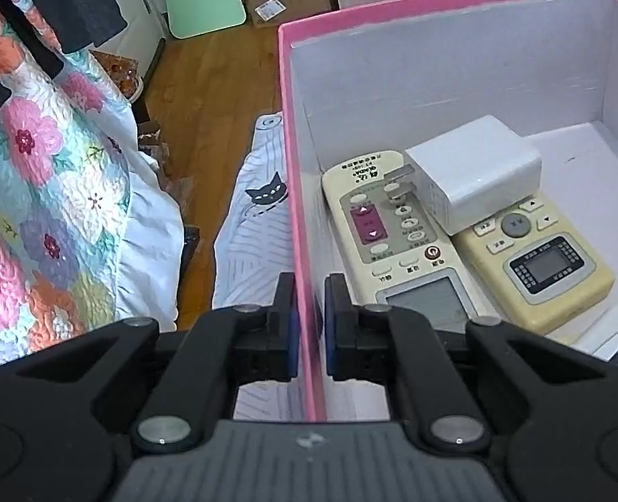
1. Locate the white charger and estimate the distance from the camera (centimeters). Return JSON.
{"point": [482, 171], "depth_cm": 22.3}
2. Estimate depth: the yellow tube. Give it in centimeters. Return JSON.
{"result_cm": null}
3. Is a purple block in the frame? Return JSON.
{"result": false}
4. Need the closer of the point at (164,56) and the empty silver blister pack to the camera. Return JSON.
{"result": null}
